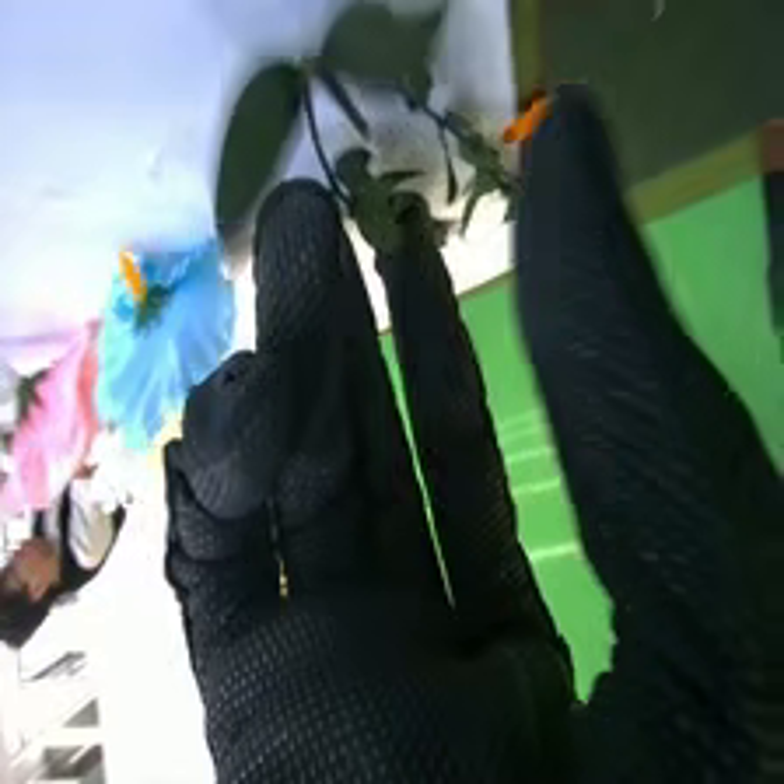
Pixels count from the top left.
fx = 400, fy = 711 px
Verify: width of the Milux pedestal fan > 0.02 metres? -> I can't tell, because I don't see any Milux pedestal fan.
